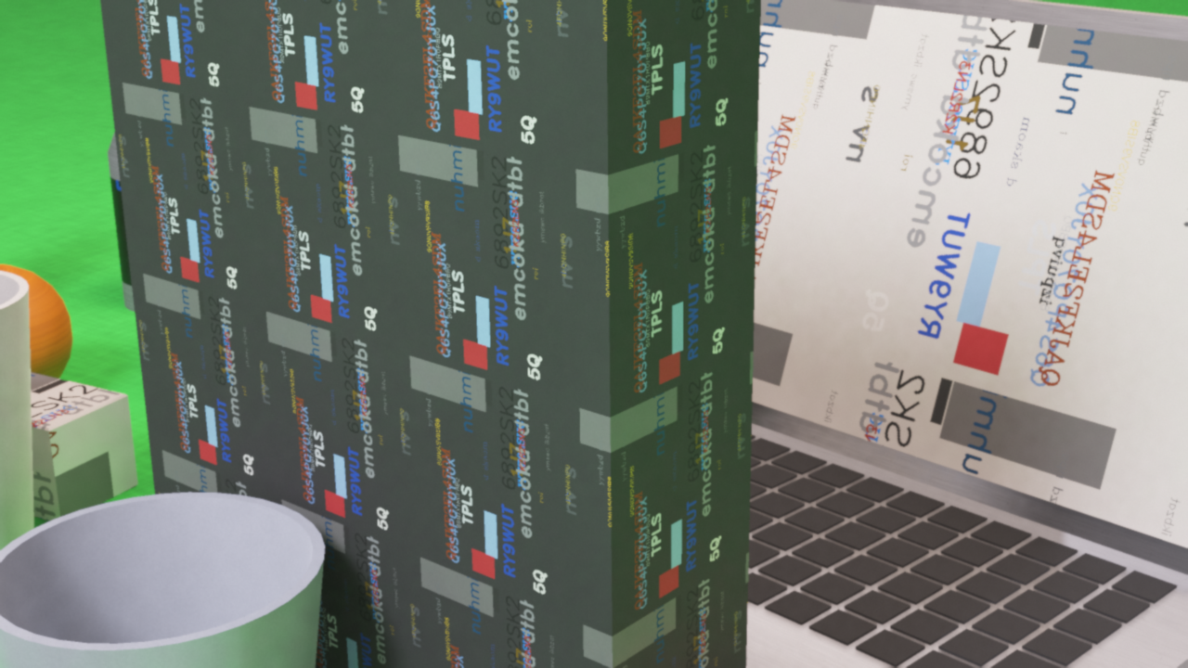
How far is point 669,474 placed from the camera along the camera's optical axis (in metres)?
0.385

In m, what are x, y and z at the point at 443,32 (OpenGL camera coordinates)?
(-0.034, 0.067, -0.365)

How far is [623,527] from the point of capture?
37.5 cm

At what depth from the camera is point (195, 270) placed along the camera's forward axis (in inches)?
17.78

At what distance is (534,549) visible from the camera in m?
0.390

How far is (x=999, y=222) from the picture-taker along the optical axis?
2.086ft

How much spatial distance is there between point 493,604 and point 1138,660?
23.2 cm

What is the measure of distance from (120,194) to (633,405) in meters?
0.582

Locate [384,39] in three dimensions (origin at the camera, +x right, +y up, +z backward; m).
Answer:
(-0.048, 0.068, -0.378)

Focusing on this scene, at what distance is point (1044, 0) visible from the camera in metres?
1.997

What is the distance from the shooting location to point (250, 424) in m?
0.454

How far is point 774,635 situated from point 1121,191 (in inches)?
8.41

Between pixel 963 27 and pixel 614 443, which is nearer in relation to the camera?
pixel 614 443

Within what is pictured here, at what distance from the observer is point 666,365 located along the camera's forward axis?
375 mm

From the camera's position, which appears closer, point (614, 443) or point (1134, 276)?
point (614, 443)

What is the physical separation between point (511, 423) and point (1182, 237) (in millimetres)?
311

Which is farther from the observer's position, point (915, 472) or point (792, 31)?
point (792, 31)

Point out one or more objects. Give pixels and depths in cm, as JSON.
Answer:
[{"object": "laptop", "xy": [970, 337], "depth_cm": 63.9}]
